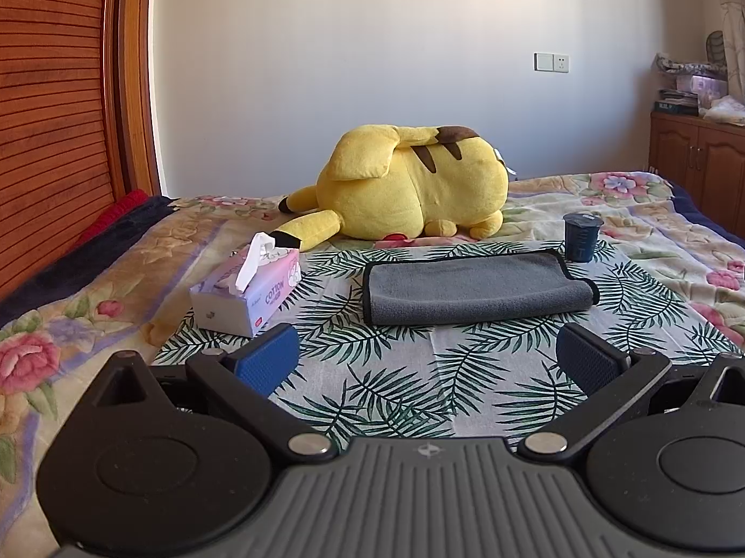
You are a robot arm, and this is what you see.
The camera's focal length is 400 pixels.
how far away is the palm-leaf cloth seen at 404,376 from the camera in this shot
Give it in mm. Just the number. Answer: 363
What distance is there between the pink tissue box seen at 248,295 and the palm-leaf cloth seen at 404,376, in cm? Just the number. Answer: 19.3
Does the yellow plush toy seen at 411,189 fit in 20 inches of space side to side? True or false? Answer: true
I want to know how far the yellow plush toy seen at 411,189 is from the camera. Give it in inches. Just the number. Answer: 29.5
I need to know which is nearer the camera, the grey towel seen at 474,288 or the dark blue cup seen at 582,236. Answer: grey towel
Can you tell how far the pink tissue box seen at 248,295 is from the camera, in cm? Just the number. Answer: 40.5
